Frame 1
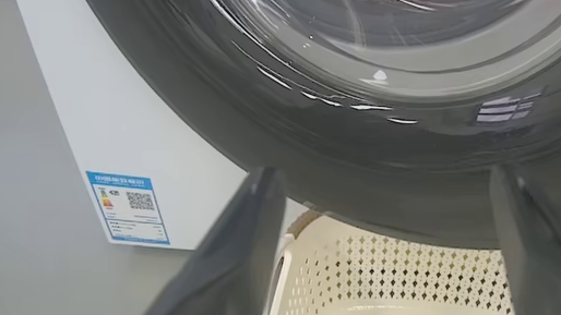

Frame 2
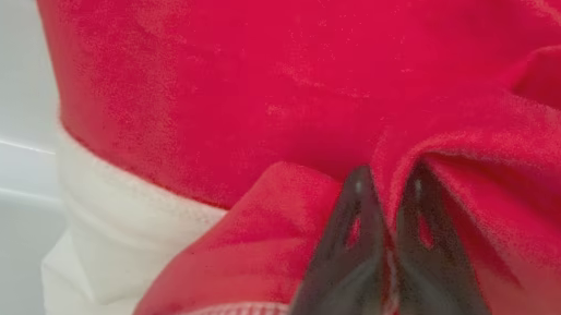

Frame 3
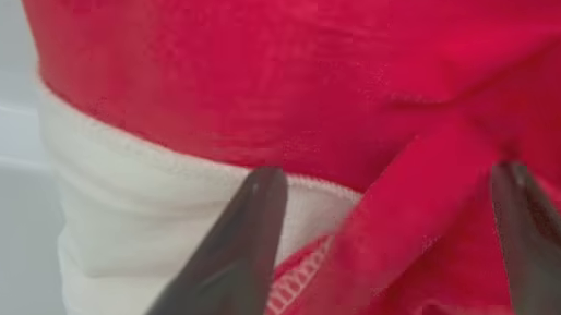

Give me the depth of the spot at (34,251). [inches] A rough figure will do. approx. 10 inches
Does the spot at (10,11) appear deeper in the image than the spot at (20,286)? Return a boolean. false
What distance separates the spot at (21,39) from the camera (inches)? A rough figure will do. approx. 7 inches
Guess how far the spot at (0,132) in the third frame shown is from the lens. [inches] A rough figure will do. approx. 7 inches
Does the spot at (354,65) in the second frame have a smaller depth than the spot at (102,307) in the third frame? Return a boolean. true
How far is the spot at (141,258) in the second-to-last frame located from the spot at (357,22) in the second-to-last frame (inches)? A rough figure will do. approx. 3 inches
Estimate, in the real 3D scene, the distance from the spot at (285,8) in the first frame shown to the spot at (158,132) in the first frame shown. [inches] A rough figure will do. approx. 7 inches
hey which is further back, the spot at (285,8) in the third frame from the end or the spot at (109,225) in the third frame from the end the spot at (109,225) in the third frame from the end
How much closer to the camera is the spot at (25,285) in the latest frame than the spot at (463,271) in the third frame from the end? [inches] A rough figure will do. 10 inches
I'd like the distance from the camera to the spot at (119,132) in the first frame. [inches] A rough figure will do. approx. 21 inches
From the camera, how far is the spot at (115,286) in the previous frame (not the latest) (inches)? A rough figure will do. approx. 6 inches
